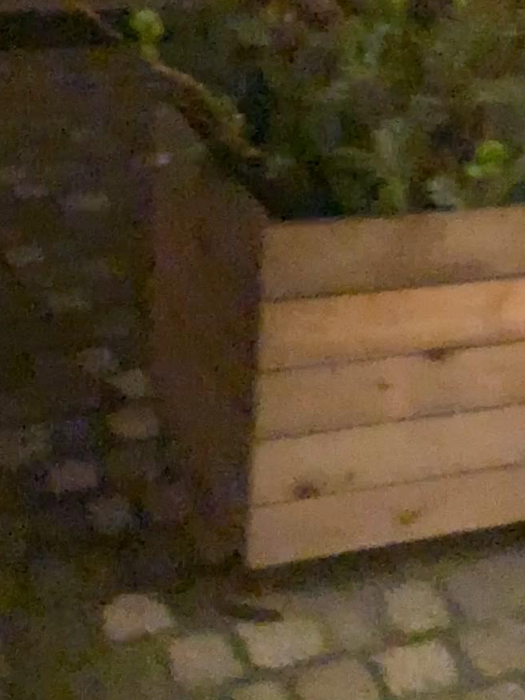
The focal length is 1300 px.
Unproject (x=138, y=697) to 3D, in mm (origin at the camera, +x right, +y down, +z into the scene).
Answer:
(-151, 422, 1641)

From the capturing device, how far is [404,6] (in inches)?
61.3

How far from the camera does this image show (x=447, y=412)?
66.3 inches

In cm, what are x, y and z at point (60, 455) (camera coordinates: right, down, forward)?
(-31, 16, 204)

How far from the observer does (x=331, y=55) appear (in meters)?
1.61

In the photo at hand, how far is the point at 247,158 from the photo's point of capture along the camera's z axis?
1.72m

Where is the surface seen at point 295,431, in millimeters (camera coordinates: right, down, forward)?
(41, 99, 1624)

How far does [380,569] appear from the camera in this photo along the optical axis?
1.82 meters

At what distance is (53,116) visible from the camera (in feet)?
10.5

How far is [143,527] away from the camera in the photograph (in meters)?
1.90

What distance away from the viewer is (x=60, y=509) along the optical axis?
1934 millimetres

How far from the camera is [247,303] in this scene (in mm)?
1581
